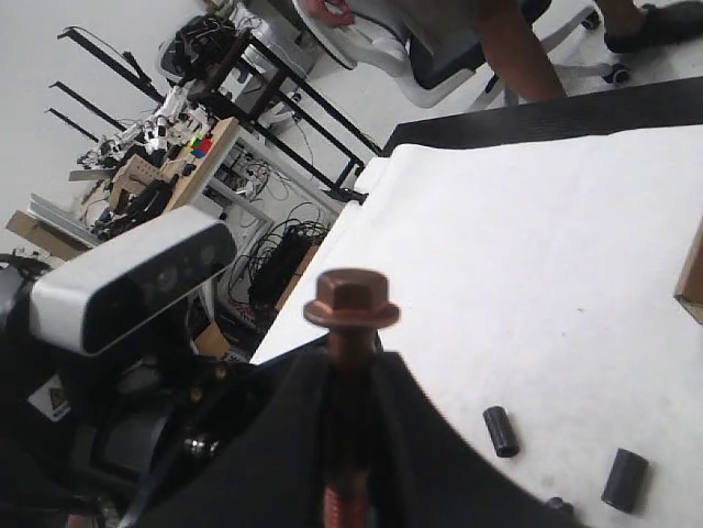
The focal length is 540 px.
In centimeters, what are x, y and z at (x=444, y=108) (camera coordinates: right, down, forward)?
(35.6, -51.9, 211.8)

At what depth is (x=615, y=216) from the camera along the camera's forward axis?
0.457 metres

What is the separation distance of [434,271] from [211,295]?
1555 mm

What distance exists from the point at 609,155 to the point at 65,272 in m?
0.471

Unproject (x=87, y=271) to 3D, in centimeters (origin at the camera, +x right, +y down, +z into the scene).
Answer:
(-8.4, 1.0, 17.1)

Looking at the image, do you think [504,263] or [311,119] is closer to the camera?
[504,263]

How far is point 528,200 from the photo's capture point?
545mm

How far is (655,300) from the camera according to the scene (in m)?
0.391

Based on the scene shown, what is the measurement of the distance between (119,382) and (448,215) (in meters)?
0.486

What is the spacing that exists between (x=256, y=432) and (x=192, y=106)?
2090 mm

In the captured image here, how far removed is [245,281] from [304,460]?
2.318m

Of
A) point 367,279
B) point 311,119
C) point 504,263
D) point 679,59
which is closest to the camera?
point 367,279

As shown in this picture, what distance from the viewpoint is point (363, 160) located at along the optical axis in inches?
102.33

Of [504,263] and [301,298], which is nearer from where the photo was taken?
[504,263]

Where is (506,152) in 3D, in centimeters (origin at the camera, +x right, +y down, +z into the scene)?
(17.5, -10.1, 61.7)

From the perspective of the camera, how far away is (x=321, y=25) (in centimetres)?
142.5

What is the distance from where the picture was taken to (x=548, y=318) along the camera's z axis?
1.479 feet

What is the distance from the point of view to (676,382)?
35.1 centimetres

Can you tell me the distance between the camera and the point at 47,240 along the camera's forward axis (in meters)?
1.934

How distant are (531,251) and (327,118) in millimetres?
2643

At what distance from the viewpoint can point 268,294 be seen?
6.976 feet

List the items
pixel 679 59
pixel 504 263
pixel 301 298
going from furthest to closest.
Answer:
pixel 679 59 → pixel 301 298 → pixel 504 263

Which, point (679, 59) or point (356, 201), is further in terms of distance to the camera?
point (679, 59)
